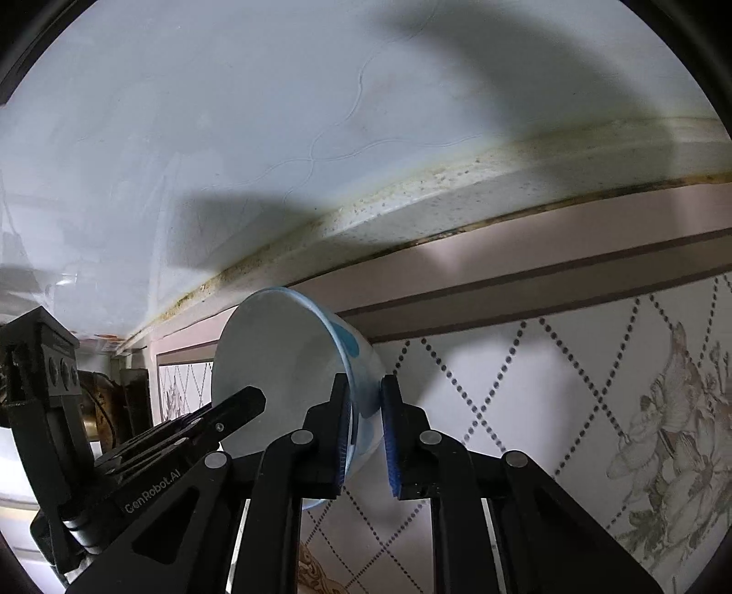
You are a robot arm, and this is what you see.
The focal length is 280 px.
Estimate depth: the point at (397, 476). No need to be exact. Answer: 6 cm.
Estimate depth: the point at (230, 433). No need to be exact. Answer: 16 cm.
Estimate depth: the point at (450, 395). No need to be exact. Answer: 14 cm.
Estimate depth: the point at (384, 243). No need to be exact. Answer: 17 cm.
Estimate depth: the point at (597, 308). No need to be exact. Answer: 10 cm.
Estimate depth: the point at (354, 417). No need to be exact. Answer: 10 cm.
